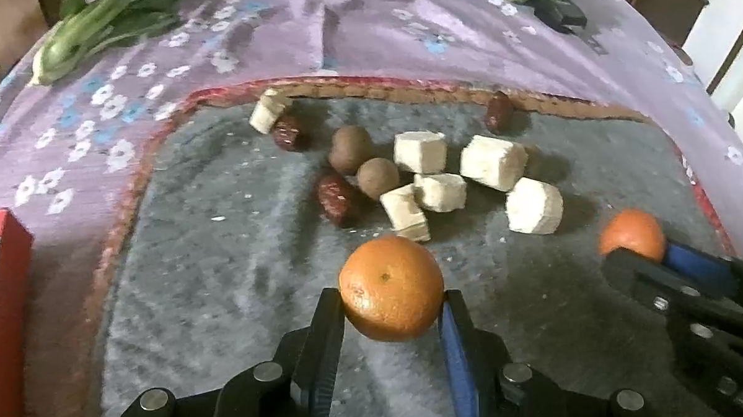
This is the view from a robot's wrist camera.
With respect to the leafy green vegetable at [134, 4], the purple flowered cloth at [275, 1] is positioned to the right in the frame.
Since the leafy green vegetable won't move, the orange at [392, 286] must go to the left in the image to meet it.
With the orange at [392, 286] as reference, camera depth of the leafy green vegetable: farther.
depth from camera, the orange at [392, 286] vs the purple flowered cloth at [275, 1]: closer
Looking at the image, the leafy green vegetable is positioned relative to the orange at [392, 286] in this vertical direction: up.
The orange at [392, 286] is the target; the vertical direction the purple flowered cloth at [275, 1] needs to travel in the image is down.
